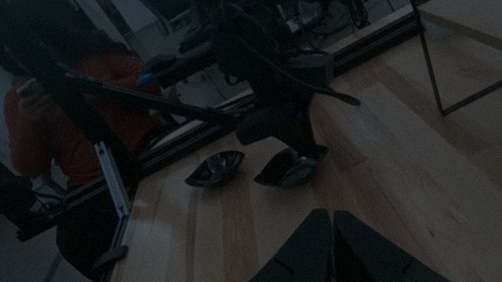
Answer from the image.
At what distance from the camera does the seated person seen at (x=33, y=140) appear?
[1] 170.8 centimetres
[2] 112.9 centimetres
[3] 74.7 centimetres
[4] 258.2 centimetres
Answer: [2] 112.9 centimetres
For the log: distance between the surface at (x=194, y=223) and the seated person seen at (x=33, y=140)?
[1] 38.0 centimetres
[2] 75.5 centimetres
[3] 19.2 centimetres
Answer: [2] 75.5 centimetres
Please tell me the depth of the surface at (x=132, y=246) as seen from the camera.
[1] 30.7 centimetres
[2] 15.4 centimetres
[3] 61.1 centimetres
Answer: [3] 61.1 centimetres
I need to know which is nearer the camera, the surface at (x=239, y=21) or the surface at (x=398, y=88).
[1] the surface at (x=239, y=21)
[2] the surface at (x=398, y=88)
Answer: [1] the surface at (x=239, y=21)
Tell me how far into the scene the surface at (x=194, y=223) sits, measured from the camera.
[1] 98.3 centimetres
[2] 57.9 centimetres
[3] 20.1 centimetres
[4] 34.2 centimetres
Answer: [2] 57.9 centimetres
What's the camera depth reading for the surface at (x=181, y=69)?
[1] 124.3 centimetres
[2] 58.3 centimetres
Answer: [1] 124.3 centimetres
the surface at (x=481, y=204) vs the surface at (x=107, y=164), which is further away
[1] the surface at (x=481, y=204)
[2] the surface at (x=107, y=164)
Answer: [2] the surface at (x=107, y=164)
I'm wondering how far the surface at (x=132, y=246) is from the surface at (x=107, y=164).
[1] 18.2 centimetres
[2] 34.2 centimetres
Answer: [1] 18.2 centimetres
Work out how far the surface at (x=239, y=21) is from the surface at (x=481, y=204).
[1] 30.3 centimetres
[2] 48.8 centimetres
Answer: [1] 30.3 centimetres
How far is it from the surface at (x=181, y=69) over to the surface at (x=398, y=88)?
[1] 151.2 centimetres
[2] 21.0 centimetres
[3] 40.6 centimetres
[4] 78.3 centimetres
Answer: [4] 78.3 centimetres
